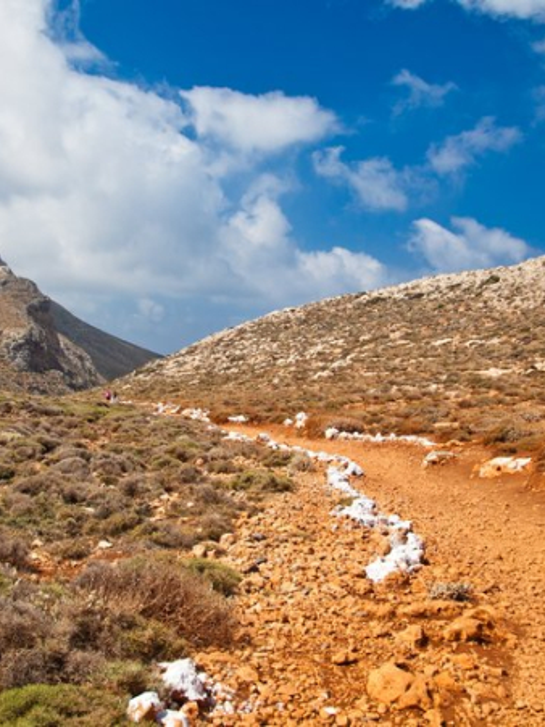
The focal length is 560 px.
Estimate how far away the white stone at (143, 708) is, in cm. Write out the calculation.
Endpoints: (127, 706), (165, 706)
Real span ≈ 30.4 cm
Apparent span = 165 - 127 = 38 px
Depth = focal length × real span / apparent span = 560 × 30.4 / 38 = 448.0 cm
